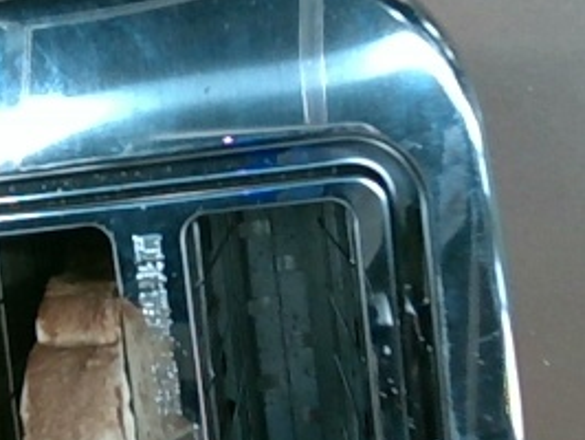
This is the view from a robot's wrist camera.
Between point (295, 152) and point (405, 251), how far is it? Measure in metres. 0.031 metres
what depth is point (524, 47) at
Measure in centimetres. 36.0 centimetres
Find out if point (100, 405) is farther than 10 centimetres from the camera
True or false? true
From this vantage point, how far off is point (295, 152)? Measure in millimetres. 179 millimetres
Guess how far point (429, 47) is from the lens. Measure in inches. 7.1 inches
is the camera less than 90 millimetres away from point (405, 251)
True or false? false
